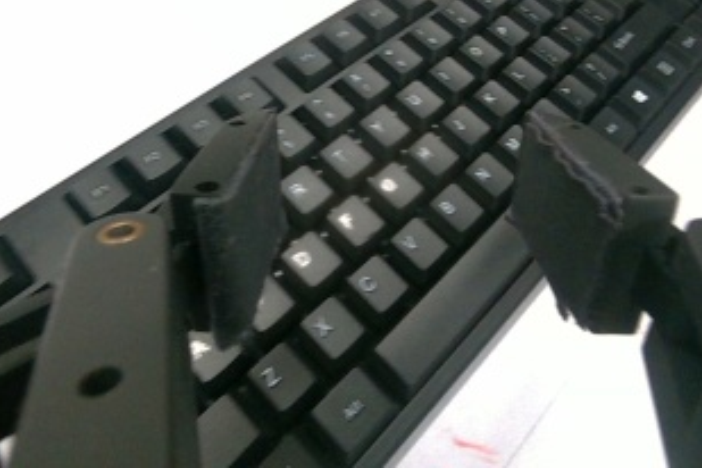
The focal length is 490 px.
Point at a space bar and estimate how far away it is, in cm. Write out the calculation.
Location: (416, 346)
Opposite edges: (434, 289), (473, 324)
Apparent size = √((473 - 434)² + (324 - 289)²) = 52 px
Physical size ≈ 1.5 cm
Depth = focal length × physical size / apparent size = 490 × 1.5 / 52 = 14.1 cm
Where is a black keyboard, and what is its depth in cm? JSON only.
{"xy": [580, 19], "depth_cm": 21.5}
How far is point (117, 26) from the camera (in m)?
0.209
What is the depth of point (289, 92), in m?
0.182
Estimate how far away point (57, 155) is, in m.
0.176
